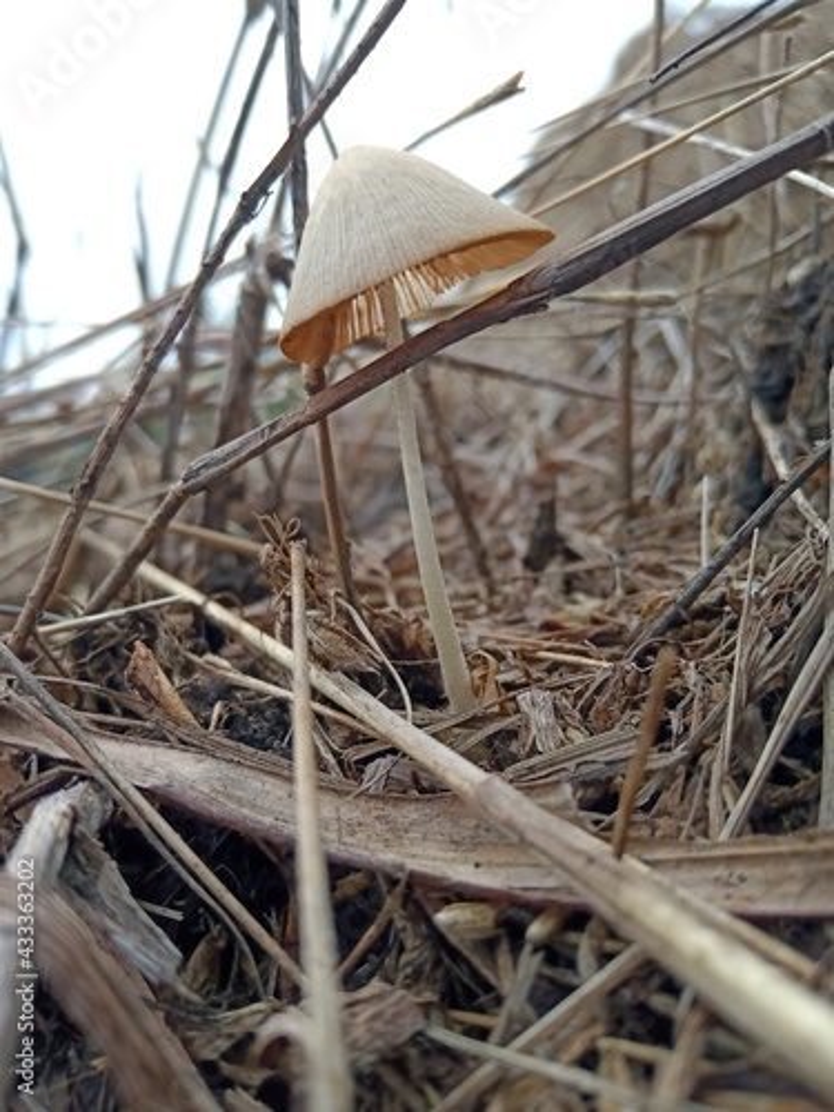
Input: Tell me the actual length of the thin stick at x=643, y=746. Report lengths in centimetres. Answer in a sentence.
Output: Based on the photo, the length of the thin stick at x=643, y=746 is estimated at 2.0 cm.
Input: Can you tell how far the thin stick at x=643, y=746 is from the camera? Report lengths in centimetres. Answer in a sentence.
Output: The scene depth at the thin stick at x=643, y=746 is 14.7 cm.
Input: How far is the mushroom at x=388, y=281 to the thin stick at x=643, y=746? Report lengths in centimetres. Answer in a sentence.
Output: The straight-line distance between the mushroom at x=388, y=281 and the thin stick at x=643, y=746 is 6.7 cm.
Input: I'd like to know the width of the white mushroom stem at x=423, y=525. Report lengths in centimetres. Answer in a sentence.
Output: The physical width of the white mushroom stem at x=423, y=525 comes out to 0.2 cm.
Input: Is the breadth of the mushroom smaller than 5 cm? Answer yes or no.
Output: Yes.
